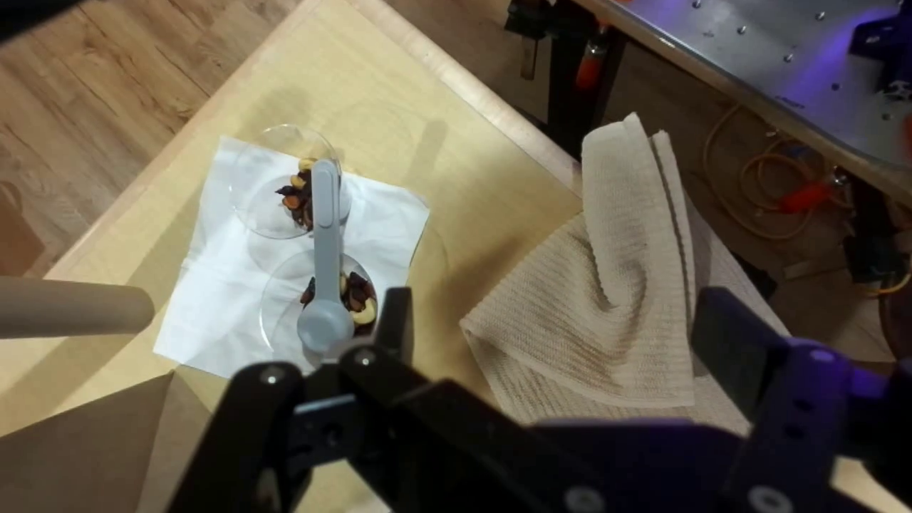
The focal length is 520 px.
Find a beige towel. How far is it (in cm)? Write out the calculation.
Pixel: (578, 328)
Edges: (502, 281), (739, 271)
Size in pixels = √((739 − 502)² + (281 − 271)²) = 237 px
Physical size ≈ 18.0 cm
Distance from the camera = focal length × physical size ÷ size in pixels = 520 × 18.0 ÷ 237 = 39.5 cm
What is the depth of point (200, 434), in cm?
43.1
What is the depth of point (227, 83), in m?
0.487
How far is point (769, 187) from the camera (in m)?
1.162
